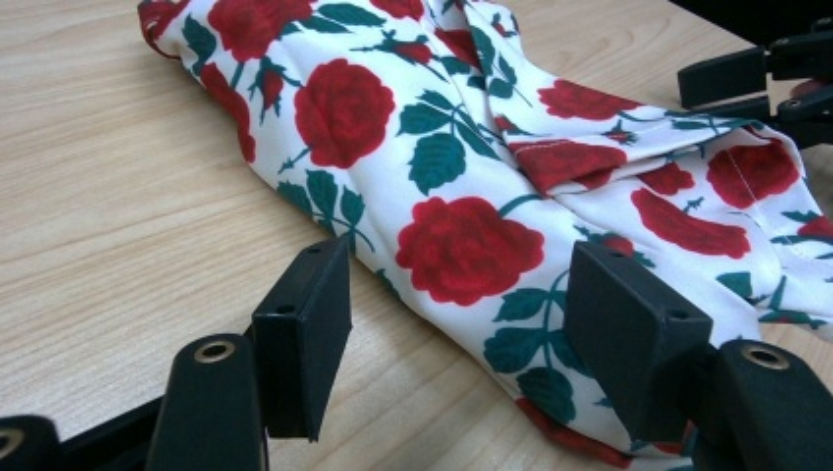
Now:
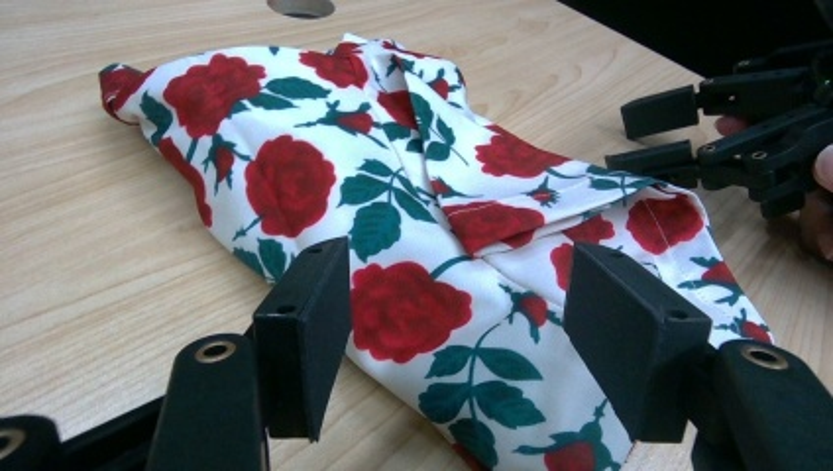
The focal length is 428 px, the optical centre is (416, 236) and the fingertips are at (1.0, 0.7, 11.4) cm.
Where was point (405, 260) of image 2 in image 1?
[470, 195]
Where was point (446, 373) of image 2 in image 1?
[518, 318]
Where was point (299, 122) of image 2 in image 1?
[355, 46]
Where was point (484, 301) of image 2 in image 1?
[558, 242]
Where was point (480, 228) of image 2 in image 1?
[554, 164]
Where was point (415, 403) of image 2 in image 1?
[479, 350]
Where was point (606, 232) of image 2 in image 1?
[684, 182]
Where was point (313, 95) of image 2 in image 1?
[368, 22]
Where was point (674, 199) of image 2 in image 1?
[767, 145]
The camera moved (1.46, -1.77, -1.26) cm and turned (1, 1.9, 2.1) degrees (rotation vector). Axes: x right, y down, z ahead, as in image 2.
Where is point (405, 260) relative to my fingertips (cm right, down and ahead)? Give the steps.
In image 1: (470, 195)
Lens distortion: small
Without the rotation = (470, 195) rotated by (-1, -1.9, -2.1) degrees = (454, 201)
Parallax in y = 201 - 260 = -59 px
Pixels from centre = 201 - 236 = -35 px
Depth = (focal length * move down - pixels from centre * move ahead) / parallax = (428 * (-1.77) - (-35) * (-1.26)) / (-59) = (-757.56 - 44.1) / (-59) = -801.66 / (-59) = 13.6 cm
Right of the camera = (x - centre x) * depth / focal length = (405 - 416) * 13.6 / 428 = -0.3 cm
Down from the camera = (y - centre y) * depth / focal length = (260 - 236) * 13.6 / 428 = 0.8 cm
Offset = (right, down, depth) - fingertips = (-0.3, 0.8, 13.6) - (1.0, 0.7, 11.4) = (-1.3, 0.1, 2.2) cm
Is that point where the fingertips would close? no
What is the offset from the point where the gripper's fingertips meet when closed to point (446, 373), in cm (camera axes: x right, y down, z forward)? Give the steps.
In image 1: (518, 318)
Lens distortion: small
Without the rotation = (518, 318) rotated by (-1, -1.9, -2.1) degrees = (506, 322)
Parallax in x = 506 - 446 = 60 px
Pixels from centre = 506 - 416 = 90 px
Depth = (focal length * move right - pixels from centre * move ahead) / parallax = (428 * 1.46 - 90 * (-1.26)) / 60 = (624.88 - (-113.4)) / 60 = 738.28 / 60 = 12.3 cm
Right of the camera = (x - centre x) * depth / focal length = (446 - 416) * 12.3 / 428 = 0.9 cm
Down from the camera = (y - centre y) * depth / focal length = (373 - 236) * 12.3 / 428 = 3.9 cm
Offset = (right, down, depth) - fingertips = (0.9, 3.9, 12.3) - (1.0, 0.7, 11.4) = (-0.1, 3.2, 0.9) cm
Is that point where the fingertips would close? no
